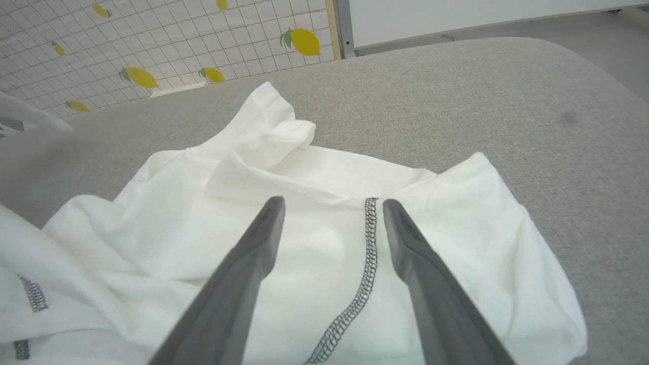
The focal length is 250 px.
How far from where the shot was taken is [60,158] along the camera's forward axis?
1.020ft

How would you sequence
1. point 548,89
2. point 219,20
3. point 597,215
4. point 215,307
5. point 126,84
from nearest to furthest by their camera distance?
point 215,307, point 597,215, point 548,89, point 219,20, point 126,84

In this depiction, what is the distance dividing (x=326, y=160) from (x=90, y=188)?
255 millimetres

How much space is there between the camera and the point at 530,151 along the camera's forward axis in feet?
0.67

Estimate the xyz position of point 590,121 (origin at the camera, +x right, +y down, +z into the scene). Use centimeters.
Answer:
(24.0, -5.4, 21.7)

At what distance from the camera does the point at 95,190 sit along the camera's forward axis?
0.826 ft

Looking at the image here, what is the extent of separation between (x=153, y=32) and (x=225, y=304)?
971 millimetres

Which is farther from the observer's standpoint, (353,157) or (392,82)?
(392,82)

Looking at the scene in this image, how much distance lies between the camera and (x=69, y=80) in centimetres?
84.8

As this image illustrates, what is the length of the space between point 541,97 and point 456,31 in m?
0.88

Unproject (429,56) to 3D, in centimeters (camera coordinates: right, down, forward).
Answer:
(13.2, -16.0, 31.7)

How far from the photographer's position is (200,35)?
0.75m

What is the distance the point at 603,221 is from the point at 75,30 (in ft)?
3.99

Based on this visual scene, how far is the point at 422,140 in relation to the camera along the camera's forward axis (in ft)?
0.73

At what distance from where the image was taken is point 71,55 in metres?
0.78

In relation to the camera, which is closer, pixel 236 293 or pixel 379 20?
pixel 236 293

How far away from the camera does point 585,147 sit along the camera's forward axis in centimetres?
20.0
